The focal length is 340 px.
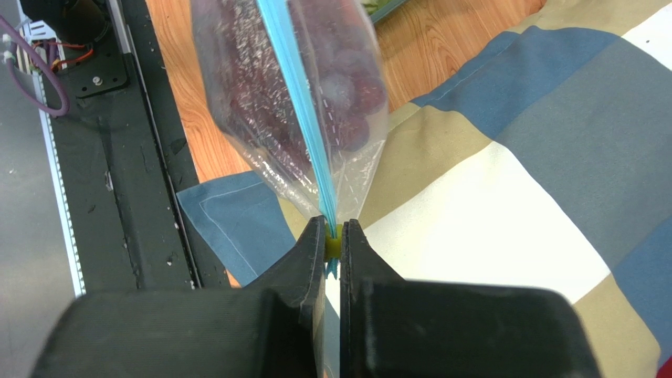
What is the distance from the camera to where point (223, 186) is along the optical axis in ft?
1.249

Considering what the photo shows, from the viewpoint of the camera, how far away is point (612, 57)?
30.5cm

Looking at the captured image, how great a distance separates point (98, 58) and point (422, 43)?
17.66 inches

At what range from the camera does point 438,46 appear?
48.4 centimetres

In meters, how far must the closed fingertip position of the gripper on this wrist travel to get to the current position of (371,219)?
0.138

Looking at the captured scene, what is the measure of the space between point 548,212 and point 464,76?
209mm

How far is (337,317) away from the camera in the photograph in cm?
27.7

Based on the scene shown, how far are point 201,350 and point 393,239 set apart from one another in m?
0.254

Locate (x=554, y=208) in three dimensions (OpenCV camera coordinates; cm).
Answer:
(17.6, 1.6, 26.5)

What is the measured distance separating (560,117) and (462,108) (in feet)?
0.268

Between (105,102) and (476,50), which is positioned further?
(476,50)

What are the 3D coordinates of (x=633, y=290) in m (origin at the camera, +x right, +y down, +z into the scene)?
(0.231, 0.078, 0.257)

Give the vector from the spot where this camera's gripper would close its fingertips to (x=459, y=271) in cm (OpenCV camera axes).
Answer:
(10.0, 4.7, 11.2)

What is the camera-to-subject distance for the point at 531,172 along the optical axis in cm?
27.5

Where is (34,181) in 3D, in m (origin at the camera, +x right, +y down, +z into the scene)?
(-0.370, -0.008, 0.418)

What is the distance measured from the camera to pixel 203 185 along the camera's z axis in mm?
380

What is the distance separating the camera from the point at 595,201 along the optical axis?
26.4 centimetres

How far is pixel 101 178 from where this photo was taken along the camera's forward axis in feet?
1.379

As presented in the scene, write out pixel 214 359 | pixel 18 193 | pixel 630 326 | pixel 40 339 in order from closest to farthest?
1. pixel 214 359
2. pixel 630 326
3. pixel 40 339
4. pixel 18 193

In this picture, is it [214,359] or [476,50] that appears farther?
[476,50]

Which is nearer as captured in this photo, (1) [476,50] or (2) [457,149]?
(2) [457,149]

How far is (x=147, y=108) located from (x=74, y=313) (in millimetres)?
490

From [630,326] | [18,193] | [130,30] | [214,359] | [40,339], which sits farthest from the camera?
[130,30]

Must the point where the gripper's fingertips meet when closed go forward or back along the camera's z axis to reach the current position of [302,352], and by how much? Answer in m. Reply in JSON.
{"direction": "back", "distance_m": 0.093}

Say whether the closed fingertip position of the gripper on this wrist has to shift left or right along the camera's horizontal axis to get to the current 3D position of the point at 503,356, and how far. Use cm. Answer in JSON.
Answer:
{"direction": "right", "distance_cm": 1.6}

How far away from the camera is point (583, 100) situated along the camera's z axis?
0.958 ft

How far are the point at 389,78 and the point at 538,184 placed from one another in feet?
0.862
